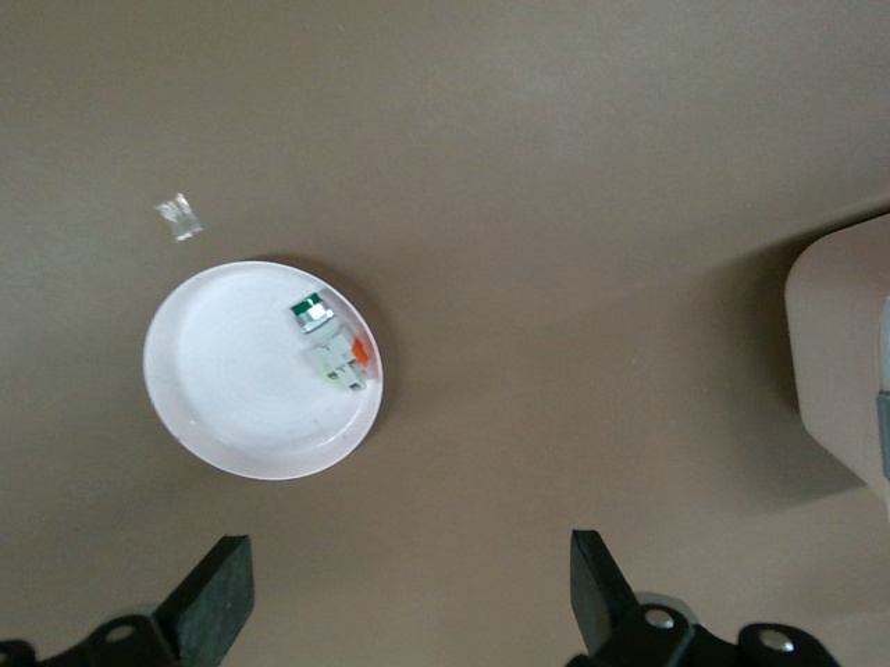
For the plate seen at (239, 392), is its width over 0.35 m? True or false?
False

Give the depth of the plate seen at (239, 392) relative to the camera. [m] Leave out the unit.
0.443

